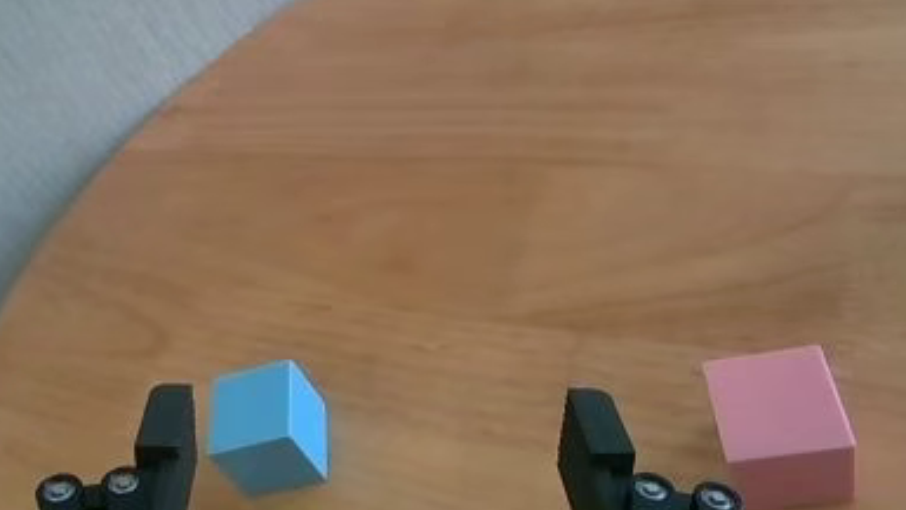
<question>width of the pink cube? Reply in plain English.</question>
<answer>0.031 m, roughly.</answer>
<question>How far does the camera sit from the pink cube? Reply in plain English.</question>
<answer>Maybe 0.231 m.</answer>
